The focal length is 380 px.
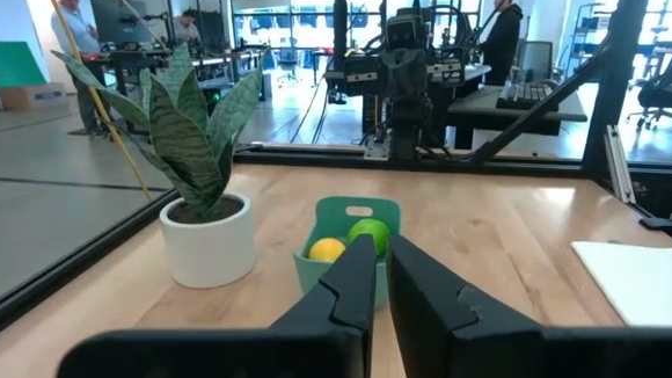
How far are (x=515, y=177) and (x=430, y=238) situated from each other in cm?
31.5

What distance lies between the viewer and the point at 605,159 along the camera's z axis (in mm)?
673

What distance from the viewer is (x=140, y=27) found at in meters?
3.732

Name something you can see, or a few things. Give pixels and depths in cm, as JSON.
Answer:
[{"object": "tupperware", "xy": [340, 223], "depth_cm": 45.3}]

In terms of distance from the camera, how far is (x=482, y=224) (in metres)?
0.532

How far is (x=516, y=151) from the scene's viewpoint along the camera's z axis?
81.8cm

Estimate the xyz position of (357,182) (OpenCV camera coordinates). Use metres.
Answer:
(0.040, -0.012, 0.692)

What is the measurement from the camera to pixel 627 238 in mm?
487

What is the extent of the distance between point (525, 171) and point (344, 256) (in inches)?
28.65

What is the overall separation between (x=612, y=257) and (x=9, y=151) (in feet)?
15.980

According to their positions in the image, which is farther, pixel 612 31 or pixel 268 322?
pixel 612 31

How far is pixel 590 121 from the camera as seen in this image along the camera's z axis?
0.683 meters

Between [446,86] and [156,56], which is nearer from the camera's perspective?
[446,86]

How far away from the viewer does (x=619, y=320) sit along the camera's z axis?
1.134 ft

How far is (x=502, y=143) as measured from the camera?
71.7cm

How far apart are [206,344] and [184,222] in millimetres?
399

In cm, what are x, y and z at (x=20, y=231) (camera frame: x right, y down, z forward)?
(-185.2, 24.8, 224.1)

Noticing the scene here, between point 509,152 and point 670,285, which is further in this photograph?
point 509,152
